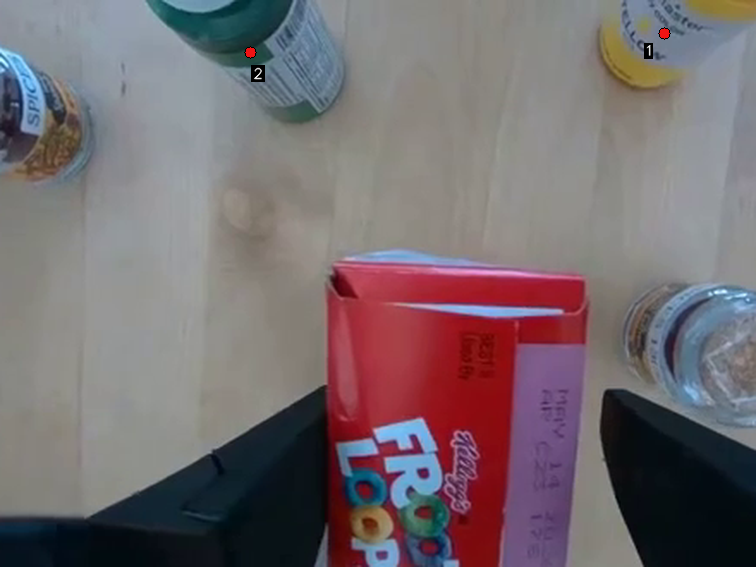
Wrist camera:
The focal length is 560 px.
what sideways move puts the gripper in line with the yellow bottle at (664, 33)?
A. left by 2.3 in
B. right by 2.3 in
B. right by 2.3 in
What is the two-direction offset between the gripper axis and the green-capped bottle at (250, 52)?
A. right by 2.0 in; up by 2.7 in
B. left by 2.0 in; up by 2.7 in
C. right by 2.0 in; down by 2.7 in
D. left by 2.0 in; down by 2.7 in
B. left by 2.0 in; up by 2.7 in
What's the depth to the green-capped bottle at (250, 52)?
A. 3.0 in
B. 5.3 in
B. 5.3 in
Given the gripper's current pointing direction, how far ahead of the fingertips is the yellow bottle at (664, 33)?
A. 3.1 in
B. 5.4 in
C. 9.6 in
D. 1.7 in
A. 3.1 in
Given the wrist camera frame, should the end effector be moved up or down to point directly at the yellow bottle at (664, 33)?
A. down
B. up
B. up
